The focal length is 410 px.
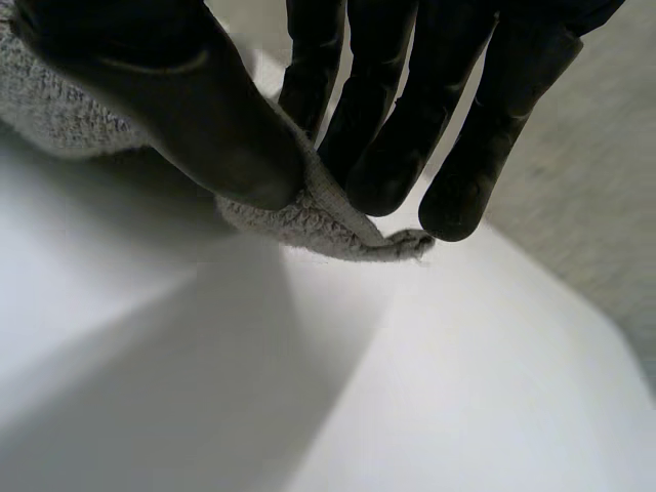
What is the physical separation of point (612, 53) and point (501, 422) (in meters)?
0.51

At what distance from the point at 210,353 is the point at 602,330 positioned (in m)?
0.56

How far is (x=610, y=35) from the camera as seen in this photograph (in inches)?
20.00

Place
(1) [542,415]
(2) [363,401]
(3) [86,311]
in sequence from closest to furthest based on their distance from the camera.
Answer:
(3) [86,311]
(2) [363,401]
(1) [542,415]

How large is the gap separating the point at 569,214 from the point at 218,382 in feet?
1.94

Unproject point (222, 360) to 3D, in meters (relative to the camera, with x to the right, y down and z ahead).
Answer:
(-0.043, 0.050, 0.172)

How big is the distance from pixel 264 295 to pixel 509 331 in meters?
0.24

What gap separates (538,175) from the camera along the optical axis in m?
0.59

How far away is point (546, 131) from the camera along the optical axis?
0.57m

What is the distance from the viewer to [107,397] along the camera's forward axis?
0.14m

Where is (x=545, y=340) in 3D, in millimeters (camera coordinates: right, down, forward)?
(212, 94, 384)

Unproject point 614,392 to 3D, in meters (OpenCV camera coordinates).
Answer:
(0.282, 0.145, 0.389)

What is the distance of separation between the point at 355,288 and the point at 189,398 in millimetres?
139

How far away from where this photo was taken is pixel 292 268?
0.810 feet

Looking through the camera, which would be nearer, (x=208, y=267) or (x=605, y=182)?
(x=208, y=267)

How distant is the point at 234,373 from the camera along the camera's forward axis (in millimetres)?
171

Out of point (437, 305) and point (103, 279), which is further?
point (437, 305)

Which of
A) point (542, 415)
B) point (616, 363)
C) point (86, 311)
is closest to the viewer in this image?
point (86, 311)

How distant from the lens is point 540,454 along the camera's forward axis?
0.25 meters

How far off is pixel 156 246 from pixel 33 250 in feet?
0.17

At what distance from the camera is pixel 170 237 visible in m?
0.21

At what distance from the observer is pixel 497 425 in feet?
0.80

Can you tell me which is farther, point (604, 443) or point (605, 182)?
point (605, 182)
